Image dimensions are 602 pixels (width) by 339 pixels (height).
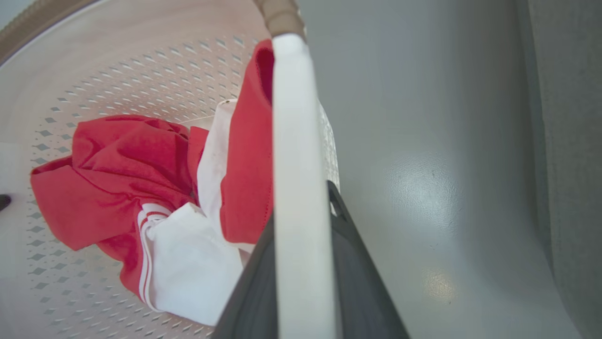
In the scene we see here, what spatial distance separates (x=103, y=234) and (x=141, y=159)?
0.072 metres

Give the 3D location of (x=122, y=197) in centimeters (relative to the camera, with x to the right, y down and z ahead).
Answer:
(-15.6, 2.5, 19.7)

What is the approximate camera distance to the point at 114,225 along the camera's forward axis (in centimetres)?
19.4

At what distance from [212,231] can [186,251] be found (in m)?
0.028

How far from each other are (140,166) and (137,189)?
0.78 inches

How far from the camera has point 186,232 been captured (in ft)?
0.615

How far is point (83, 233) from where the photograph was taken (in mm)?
191

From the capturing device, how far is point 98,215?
0.189 meters

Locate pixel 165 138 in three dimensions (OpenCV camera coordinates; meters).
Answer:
(-0.128, -0.029, 0.214)

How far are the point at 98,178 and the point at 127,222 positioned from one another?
1.72 inches

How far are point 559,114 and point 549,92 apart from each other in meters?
0.025

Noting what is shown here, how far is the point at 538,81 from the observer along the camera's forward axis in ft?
0.663

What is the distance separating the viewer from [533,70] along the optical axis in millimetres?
210

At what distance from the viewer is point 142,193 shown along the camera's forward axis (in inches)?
7.82

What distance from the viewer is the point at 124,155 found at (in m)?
0.196

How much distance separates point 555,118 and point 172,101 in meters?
0.345

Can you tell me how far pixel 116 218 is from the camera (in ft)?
0.635

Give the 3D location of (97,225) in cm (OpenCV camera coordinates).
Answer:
(-17.5, 4.9, 19.1)
